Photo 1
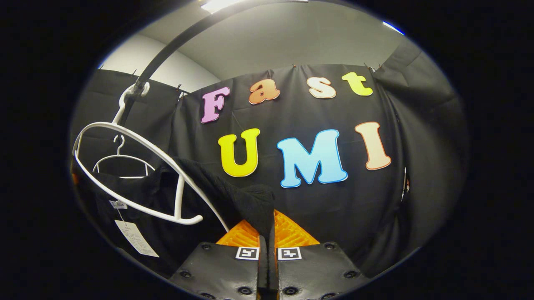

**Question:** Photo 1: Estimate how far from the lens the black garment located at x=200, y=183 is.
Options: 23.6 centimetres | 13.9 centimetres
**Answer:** 13.9 centimetres

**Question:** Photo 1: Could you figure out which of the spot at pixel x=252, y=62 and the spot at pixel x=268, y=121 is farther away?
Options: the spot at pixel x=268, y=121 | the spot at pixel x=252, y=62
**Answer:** the spot at pixel x=252, y=62

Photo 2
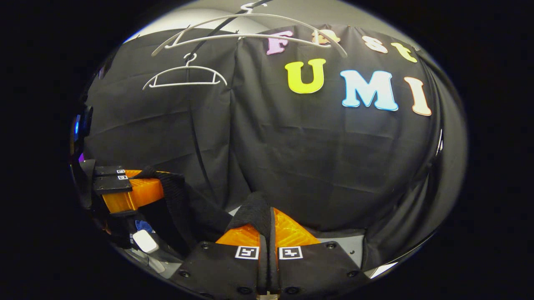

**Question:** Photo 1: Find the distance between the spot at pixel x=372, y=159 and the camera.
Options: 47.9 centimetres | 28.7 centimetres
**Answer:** 47.9 centimetres

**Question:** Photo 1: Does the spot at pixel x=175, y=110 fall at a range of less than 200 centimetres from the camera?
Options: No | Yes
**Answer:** Yes

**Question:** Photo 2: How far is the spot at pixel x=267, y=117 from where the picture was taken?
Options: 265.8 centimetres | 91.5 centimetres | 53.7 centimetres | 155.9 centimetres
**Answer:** 91.5 centimetres

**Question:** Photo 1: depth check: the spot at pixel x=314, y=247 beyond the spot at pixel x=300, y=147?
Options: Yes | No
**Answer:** No

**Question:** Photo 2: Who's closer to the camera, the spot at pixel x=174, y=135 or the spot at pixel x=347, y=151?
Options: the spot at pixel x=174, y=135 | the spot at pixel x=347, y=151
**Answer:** the spot at pixel x=347, y=151

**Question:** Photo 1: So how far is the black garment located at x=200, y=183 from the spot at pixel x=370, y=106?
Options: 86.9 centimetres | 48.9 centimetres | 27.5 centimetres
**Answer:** 86.9 centimetres

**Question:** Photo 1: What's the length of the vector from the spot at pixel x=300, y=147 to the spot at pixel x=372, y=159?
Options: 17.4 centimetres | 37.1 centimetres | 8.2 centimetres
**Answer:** 37.1 centimetres

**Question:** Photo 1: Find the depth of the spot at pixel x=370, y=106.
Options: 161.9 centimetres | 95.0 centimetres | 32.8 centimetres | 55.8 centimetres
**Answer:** 55.8 centimetres

